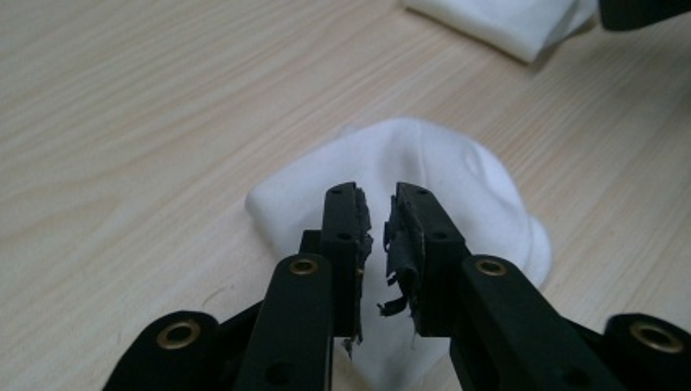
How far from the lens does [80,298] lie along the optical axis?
4.75 inches

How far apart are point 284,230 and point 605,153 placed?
0.150 meters

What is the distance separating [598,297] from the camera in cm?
12.6

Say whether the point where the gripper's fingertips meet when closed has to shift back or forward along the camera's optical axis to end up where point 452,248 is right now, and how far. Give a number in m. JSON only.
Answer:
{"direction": "back", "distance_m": 0.038}

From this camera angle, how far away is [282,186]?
0.117 meters

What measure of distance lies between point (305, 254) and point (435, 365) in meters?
0.052

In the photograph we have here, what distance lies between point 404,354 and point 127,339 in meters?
0.090

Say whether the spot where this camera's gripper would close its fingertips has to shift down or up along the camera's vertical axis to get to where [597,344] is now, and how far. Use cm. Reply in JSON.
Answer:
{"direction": "down", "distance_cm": 1.9}

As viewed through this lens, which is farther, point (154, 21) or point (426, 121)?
point (154, 21)

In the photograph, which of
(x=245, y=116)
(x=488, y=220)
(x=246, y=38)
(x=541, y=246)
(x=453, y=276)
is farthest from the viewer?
(x=246, y=38)

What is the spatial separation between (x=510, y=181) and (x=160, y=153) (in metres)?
0.143

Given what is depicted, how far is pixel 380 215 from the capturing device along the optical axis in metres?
0.114

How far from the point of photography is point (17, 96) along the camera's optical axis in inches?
6.58

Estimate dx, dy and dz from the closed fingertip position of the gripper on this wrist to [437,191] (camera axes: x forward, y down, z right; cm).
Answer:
(0.3, -0.8, 2.0)

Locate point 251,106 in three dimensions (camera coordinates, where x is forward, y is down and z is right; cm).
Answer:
(16.8, -4.2, -4.4)

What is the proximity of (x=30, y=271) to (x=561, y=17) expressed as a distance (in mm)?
266

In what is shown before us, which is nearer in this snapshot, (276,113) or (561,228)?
(561,228)

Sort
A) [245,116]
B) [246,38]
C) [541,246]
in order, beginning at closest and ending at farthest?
[541,246]
[245,116]
[246,38]

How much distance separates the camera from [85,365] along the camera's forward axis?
110 millimetres

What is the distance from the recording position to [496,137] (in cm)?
16.3

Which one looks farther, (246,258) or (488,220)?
(246,258)

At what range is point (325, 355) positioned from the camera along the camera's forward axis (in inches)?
1.99

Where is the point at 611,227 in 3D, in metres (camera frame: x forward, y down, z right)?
(0.141, 0.013, 0.108)

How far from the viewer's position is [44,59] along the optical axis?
18.1 centimetres

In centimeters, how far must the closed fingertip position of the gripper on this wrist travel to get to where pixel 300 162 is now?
3.4

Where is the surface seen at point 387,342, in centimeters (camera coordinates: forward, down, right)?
(9.2, 3.9, 1.1)

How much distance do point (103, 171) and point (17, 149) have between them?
42 mm
